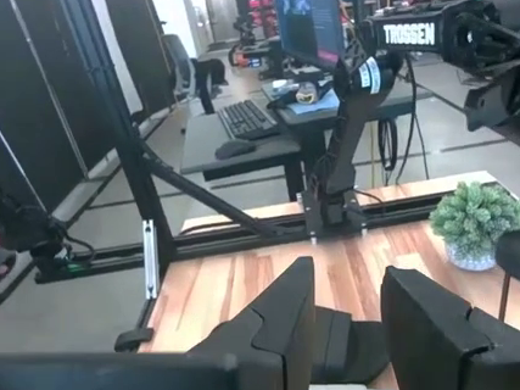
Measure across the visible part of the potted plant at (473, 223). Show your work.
True size ≈ 14.2 cm
Opposite edges: (448, 257), (501, 188)
Size in pixels = sqrt((501 - 448)^2 + (257 - 188)^2) = 87 px
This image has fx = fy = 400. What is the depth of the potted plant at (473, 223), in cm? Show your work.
Distance from the camera = focal length * true size / size in pixels = 400 * 14.2 / 87 = 65.3 cm
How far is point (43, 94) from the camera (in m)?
3.19
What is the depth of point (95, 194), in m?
3.46
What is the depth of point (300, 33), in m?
1.21
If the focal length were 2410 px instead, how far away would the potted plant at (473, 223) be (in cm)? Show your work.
Distance from the camera = focal length * true size / size in pixels = 2410 * 14.2 / 87 = 393.4 cm
